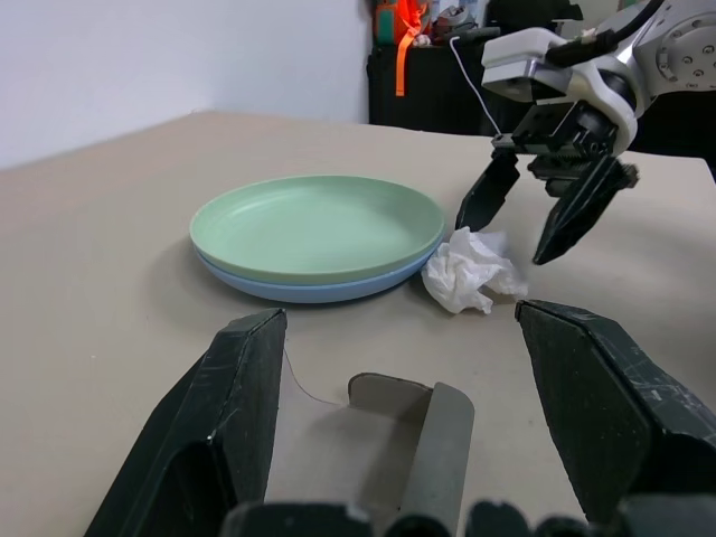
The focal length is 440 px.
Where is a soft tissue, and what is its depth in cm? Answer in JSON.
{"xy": [468, 263], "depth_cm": 28.5}
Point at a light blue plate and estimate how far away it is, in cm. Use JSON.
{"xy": [364, 288], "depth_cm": 27.8}
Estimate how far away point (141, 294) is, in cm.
29.8
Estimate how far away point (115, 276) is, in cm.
31.9
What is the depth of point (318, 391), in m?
0.22
